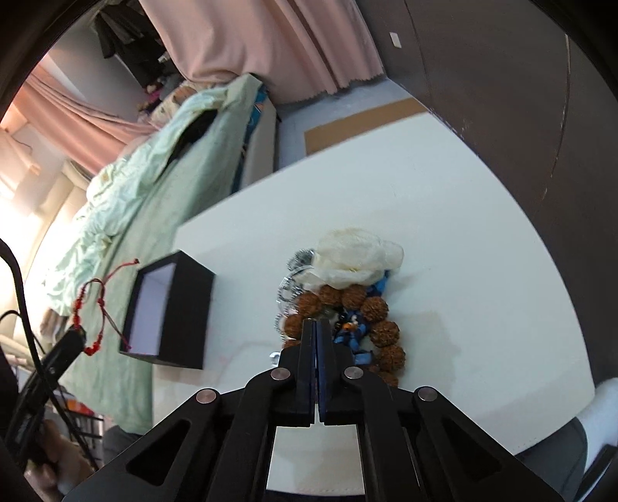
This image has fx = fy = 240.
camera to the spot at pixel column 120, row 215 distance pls around 59.3 centimetres
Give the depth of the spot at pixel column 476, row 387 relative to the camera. around 11.0 centimetres
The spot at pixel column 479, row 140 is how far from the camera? around 59.5 centimetres
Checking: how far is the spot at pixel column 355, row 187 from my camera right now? around 23.4 centimetres
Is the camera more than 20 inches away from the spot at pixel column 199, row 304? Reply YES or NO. NO
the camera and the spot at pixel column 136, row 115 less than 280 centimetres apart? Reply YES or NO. YES
